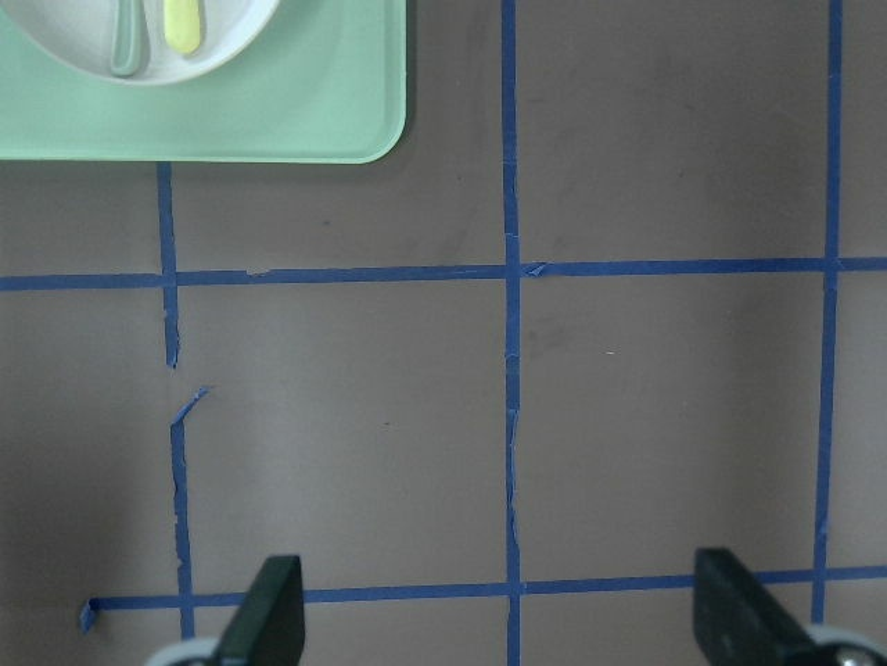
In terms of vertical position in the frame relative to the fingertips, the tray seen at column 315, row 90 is further up.
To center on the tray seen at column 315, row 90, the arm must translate left.
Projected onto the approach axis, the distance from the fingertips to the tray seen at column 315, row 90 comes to 310 mm.
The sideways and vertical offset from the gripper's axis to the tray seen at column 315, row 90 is 106 mm to the left and 197 mm up.
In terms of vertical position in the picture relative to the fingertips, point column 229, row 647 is further down.
